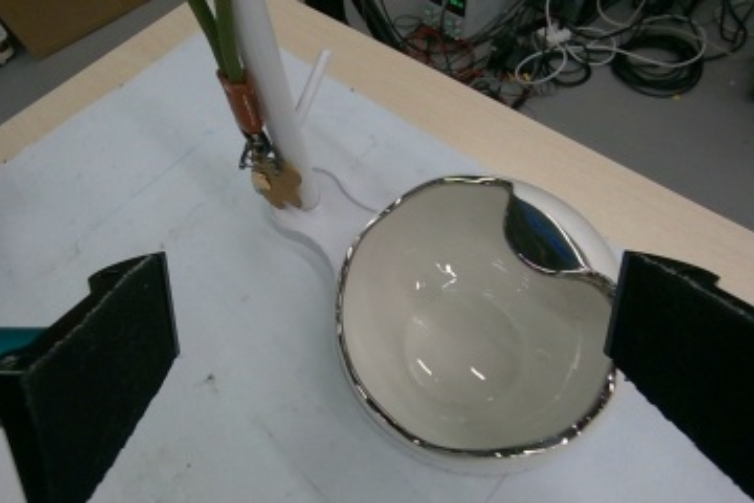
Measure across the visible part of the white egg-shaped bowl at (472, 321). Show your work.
Real size ≈ 12.2 cm
Edges: (474, 460), (479, 177)
Apparent size = √((479 − 474)² + (460 − 177)²) = 283 px
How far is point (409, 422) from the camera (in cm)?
21.7
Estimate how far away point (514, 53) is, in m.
1.290
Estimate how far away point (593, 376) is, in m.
0.174
